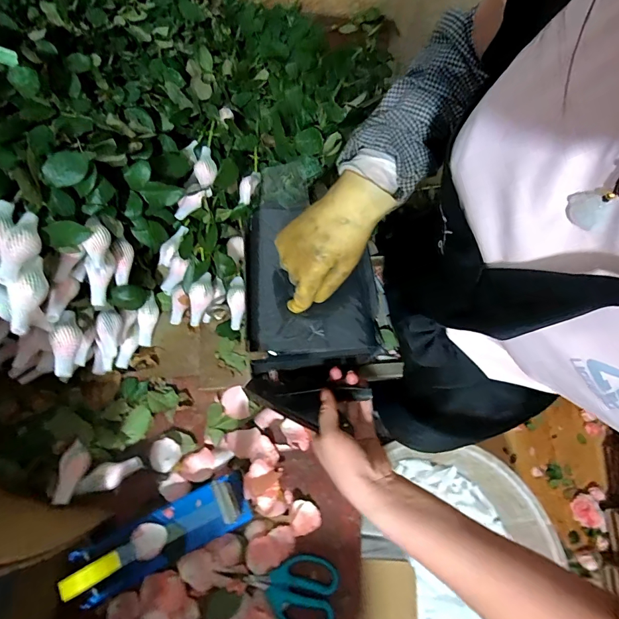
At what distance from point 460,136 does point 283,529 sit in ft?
1.639

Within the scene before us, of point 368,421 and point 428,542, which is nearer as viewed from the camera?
point 428,542

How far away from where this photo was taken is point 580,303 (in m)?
0.193

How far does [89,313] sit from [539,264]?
514 millimetres

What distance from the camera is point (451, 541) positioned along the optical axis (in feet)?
1.119

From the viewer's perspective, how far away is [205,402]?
56.3cm

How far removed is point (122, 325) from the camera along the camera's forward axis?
51.8cm

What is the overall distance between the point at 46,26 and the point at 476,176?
636 mm

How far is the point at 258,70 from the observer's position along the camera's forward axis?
74.1 centimetres

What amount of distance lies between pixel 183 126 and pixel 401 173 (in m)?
0.426

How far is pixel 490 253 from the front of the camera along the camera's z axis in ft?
0.863

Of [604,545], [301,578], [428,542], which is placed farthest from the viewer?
[604,545]

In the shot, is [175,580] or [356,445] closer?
[356,445]

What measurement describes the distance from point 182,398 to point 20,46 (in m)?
0.535

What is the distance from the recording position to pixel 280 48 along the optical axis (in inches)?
29.35

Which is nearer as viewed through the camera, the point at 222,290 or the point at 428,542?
the point at 428,542

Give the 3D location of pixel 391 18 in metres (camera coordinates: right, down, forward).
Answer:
(0.237, -0.848, 1.036)

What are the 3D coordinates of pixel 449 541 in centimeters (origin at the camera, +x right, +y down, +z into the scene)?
(12.3, 20.3, 34.1)

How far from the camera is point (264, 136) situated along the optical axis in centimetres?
65.7

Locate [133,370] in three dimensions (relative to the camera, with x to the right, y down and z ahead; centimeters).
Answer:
(-26.8, 9.1, 56.4)

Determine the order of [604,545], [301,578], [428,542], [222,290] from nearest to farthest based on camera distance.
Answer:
1. [428,542]
2. [301,578]
3. [222,290]
4. [604,545]

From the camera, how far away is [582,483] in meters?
1.363

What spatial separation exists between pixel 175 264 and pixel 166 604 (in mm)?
437
